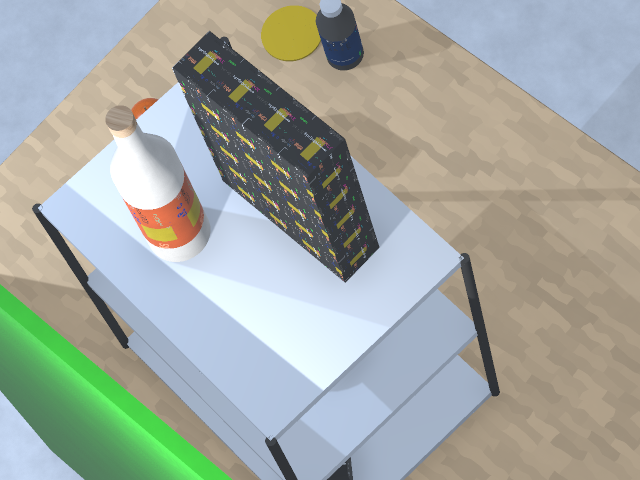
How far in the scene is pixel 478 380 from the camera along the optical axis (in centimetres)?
291.2

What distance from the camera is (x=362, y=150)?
3089 millimetres

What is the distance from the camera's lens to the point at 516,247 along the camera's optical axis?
2.995 m

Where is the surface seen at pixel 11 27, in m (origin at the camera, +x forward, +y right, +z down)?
(4.277, -0.605, -0.417)

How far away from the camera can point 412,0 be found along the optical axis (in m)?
4.166

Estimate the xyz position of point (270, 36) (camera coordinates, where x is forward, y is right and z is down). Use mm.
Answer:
(3181, -72, -297)

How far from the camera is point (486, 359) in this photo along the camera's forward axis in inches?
109.60

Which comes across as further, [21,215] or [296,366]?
[21,215]

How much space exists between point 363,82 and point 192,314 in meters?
0.718

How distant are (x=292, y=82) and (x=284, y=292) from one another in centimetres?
69.8

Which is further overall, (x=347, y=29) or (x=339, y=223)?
(x=347, y=29)

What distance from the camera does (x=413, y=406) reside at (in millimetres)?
2911

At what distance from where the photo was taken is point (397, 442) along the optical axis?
9.497 feet

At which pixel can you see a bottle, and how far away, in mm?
(339, 35), 3051 mm

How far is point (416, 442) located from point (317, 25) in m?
0.608

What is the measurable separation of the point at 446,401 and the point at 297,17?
25.22 inches

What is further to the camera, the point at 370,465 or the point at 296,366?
the point at 370,465

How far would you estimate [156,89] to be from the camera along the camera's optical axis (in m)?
3.179

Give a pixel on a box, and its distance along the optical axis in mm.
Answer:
(278, 155), 2264 mm
